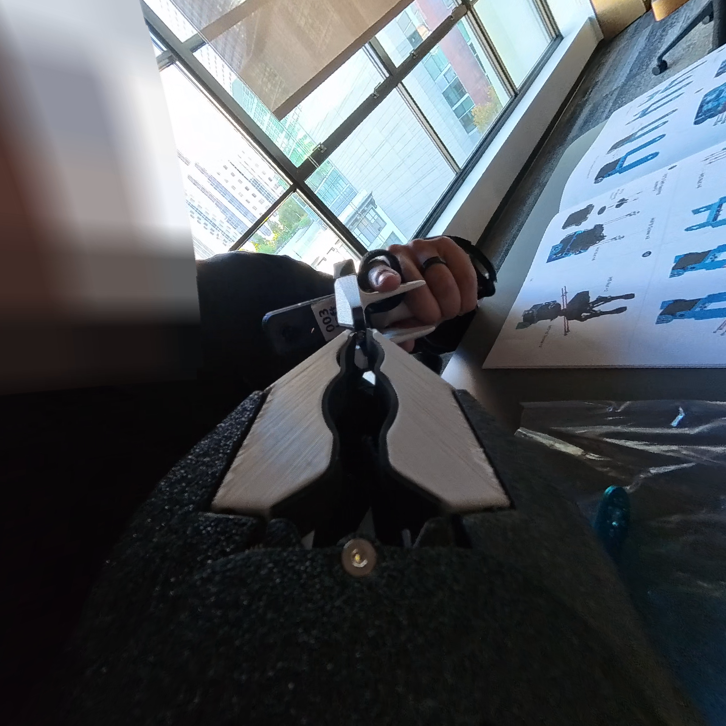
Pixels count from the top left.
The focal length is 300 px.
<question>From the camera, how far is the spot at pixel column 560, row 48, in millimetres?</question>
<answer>2970</answer>
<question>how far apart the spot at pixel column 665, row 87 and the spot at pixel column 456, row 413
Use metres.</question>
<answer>0.510</answer>
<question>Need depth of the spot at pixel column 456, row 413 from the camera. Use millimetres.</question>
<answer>86</answer>
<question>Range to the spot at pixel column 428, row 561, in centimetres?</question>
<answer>5.1</answer>
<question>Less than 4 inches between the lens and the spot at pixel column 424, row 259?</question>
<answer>no</answer>
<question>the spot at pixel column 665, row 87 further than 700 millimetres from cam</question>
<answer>no</answer>
